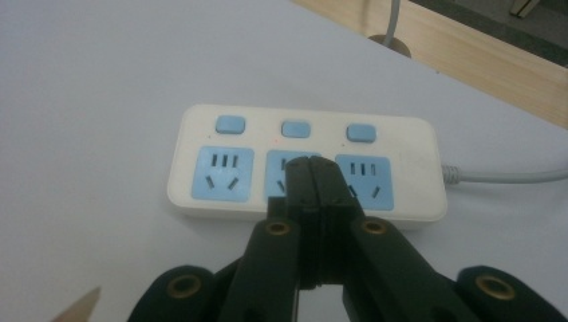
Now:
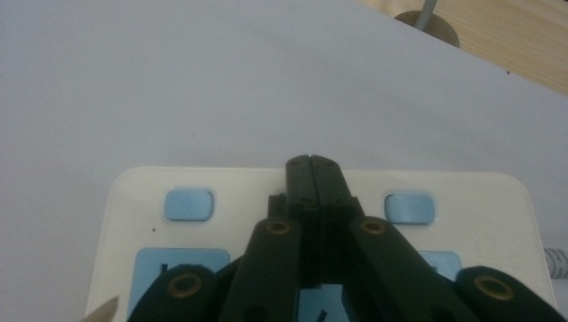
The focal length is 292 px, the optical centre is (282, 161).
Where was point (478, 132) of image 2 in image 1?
[416, 107]
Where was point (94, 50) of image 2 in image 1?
[164, 45]
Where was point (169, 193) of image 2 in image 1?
[219, 117]
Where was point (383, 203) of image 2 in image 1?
[346, 130]
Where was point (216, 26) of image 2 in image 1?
[245, 35]
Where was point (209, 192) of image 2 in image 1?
[243, 118]
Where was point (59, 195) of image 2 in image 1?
[140, 130]
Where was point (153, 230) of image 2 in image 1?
[209, 137]
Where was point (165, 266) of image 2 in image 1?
[216, 156]
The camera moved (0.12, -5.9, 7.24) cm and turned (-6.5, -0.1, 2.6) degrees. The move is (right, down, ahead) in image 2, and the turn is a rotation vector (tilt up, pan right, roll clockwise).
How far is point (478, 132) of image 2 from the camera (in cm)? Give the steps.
In image 1: (416, 107)
Lens distortion: small
Without the rotation = (416, 107) rotated by (6.5, 0.1, -2.6) degrees = (417, 65)
Shift in y = 65 − 132 = -67 px
Pixels from centre = 65 − 161 = -96 px
Depth = (focal length × move down − pixels from centre × move ahead) / shift = (292 × (-5.9) − (-96) × 7.24) / (-67) = (-1722.8 − (-695.04)) / (-67) = -1027.76 / (-67) = 15.3 cm
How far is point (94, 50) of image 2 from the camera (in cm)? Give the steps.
In image 1: (164, 45)
Lens distortion: small
Without the rotation = (164, 45) rotated by (6.5, 0.1, -2.6) degrees = (152, 11)
Shift in x = 152 − 94 = 58 px
Pixels from centre = 152 − 282 = -130 px
Depth = (focal length × move right − pixels from centre × move ahead) / shift = (292 × 0.12 − (-130) × 7.24) / 58 = (35.04 − (-941.2)) / 58 = 976.24 / 58 = 16.8 cm
